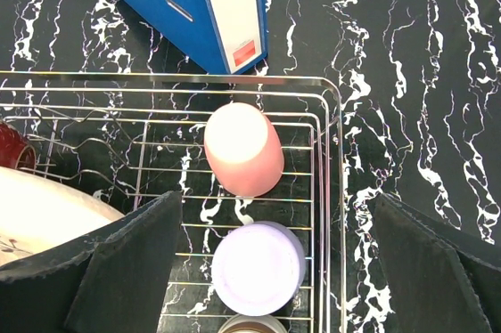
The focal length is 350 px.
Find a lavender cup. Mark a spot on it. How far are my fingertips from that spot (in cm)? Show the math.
Where the fingertips would meet: at (273, 202), depth ≈ 14.9 cm
Lavender cup: at (257, 267), depth ≈ 23.6 cm
Forward = object depth - fingertip depth = 23.6 - 14.9 = 8.7 cm
Right of the fingertips ≈ -1.2 cm
Down from the fingertips ≈ 5.5 cm
Total distance = √(forward² + right² + down²) = √(8.7² + (-1.2)² + 5.5²) = 10.4 cm
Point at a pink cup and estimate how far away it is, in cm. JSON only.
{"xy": [243, 147], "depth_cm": 28.1}
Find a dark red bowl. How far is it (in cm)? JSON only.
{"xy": [6, 149], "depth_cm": 33.2}
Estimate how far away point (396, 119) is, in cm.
43.0
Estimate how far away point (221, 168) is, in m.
0.282
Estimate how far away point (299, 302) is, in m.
0.374
